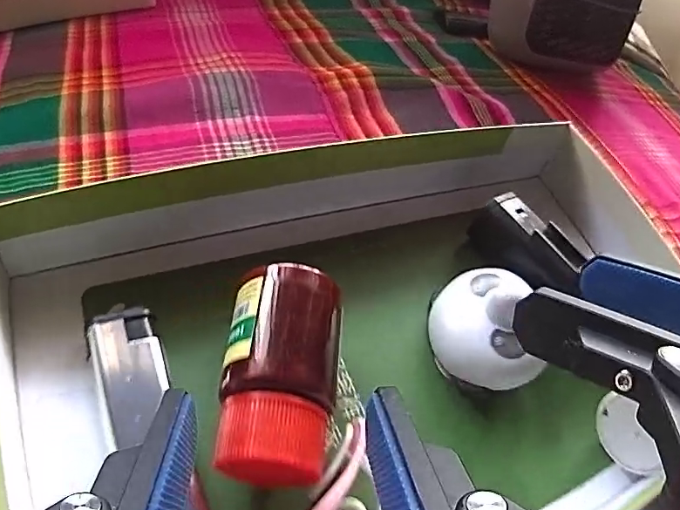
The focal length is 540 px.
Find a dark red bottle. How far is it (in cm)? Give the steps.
Pixel: (285, 327)
Opposite edges: (263, 486), (295, 263)
Apparent size = sqrt((295 - 263)**2 + (486 - 263)**2) = 225 px
Actual size ~ 6.0 cm
Depth = focal length * actual size / apparent size = 540 * 6.0 / 225 = 14.4 cm
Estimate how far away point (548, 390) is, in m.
0.168
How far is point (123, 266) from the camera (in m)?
0.179
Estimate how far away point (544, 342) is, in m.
0.129
